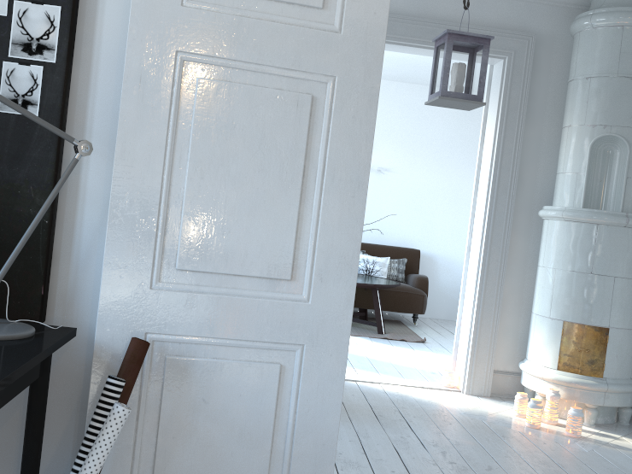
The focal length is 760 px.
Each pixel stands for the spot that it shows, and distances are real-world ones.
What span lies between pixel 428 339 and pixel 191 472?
5784 millimetres

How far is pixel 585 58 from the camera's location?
486 centimetres

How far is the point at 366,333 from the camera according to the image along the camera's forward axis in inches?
293

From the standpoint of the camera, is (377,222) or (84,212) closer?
(84,212)

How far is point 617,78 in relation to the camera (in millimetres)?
4722

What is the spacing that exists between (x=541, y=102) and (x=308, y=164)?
3.68 m

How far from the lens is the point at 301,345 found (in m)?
2.03

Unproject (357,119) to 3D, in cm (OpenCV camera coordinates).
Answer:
(11, -31, 202)

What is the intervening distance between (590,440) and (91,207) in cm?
345

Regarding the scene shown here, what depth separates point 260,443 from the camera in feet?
6.60

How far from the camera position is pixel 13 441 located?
2.06m

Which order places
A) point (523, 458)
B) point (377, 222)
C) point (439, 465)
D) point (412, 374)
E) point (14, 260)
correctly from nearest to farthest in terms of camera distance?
point (14, 260) < point (439, 465) < point (523, 458) < point (412, 374) < point (377, 222)

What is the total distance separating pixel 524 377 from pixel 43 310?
12.3 feet

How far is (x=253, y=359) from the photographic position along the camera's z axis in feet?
6.57

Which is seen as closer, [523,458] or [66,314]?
[66,314]

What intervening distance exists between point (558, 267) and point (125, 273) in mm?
3563

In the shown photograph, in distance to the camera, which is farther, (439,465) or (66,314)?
(439,465)

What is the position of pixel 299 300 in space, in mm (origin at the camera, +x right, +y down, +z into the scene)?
(-45, 169, 2017)

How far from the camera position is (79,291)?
2.06 meters

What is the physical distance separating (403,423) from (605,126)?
2.22 metres

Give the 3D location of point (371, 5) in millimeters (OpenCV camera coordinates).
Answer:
(146, -614, 2012)

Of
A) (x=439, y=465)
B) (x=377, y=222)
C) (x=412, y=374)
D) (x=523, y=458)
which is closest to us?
(x=439, y=465)

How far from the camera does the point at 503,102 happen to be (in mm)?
5173
